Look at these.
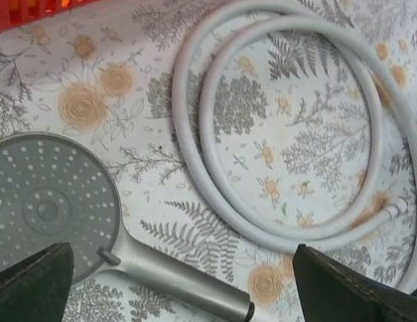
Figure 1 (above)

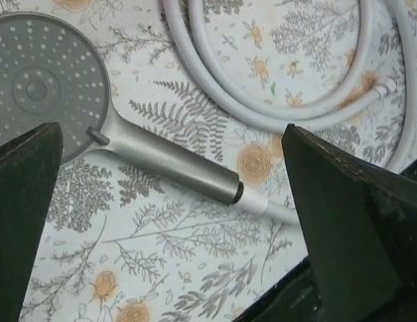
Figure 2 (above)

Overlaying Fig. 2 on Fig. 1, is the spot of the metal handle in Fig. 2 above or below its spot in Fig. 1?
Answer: Above
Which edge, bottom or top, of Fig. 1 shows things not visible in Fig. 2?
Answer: Top
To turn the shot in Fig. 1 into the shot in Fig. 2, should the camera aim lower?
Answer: Yes
